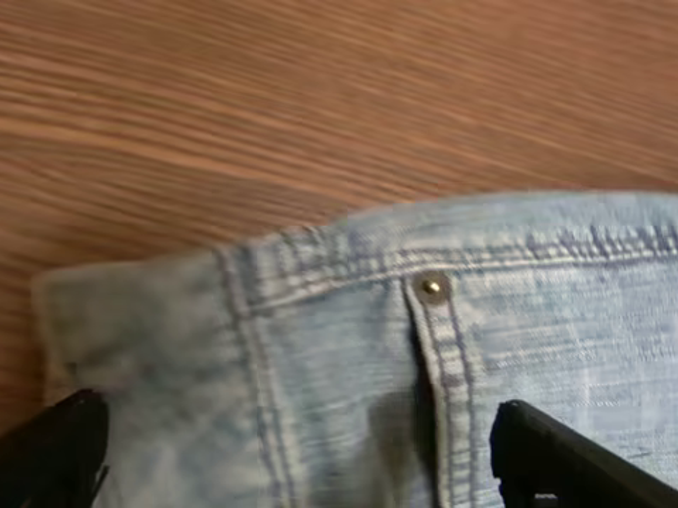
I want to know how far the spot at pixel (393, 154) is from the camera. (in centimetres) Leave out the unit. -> 15.1
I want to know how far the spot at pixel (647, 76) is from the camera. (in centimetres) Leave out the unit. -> 19.2
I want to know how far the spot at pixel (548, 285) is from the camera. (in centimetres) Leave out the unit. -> 14.7
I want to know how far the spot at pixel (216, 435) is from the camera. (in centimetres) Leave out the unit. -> 11.2
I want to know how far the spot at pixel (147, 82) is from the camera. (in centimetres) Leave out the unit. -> 13.3
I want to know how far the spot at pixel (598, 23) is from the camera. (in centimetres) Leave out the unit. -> 19.2
